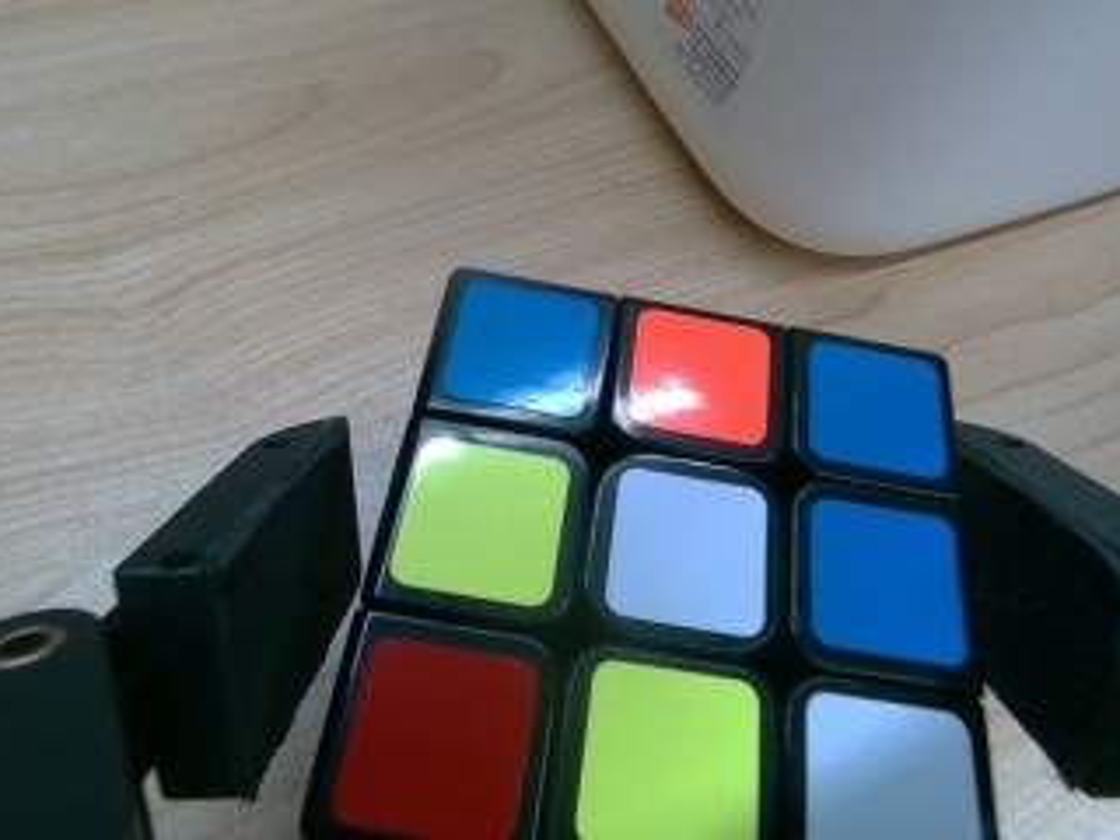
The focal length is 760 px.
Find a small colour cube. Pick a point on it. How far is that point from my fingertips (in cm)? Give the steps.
Where the fingertips would meet: pixel (621, 471), depth ≈ 11.4 cm
Small colour cube: pixel (428, 768), depth ≈ 5.3 cm
Forward = object depth − fingertip depth = 5.3 − 11.4 = -6.1 cm
Right of the fingertips ≈ -1.8 cm
Down from the fingertips ≈ 1.7 cm
Total distance = √(forward² + right² + down²) = √((-6.1)² + (-1.8)² + 1.7²) = 6.6 cm
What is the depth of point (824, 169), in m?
0.13
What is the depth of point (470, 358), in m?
0.07
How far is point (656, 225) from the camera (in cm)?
16.3
